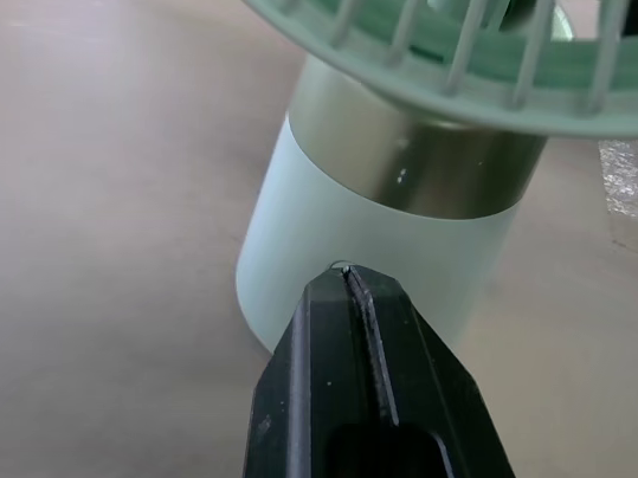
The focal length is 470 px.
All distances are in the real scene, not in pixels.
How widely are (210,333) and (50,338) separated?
0.151 ft

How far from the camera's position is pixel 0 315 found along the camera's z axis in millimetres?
138

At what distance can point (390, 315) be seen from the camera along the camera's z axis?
0.074 m

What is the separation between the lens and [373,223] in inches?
4.33

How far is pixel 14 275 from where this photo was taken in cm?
15.0

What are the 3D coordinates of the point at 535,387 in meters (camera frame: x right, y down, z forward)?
(0.074, 0.051, 0.156)

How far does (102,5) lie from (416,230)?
1.005 ft

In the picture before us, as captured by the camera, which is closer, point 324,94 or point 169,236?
point 324,94

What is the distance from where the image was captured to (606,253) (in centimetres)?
22.1

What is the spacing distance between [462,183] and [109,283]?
11.7 cm

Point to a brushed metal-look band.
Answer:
(442, 165)

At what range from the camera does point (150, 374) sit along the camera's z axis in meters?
0.133

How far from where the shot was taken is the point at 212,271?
16.7cm

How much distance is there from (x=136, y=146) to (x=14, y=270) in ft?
0.266

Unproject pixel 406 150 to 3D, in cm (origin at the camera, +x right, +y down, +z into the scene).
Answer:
(1.8, -1.9, 9.8)

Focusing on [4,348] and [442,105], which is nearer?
[442,105]

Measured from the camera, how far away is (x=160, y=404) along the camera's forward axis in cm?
12.7
